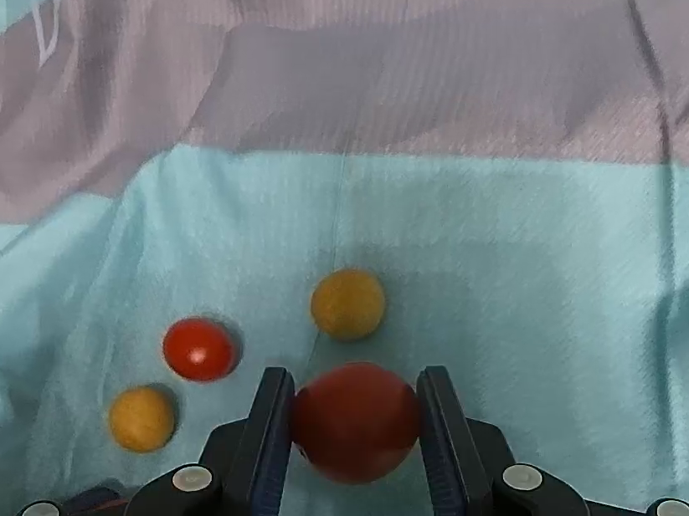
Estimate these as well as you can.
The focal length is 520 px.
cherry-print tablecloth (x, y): not found
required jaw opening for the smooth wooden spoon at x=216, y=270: not found
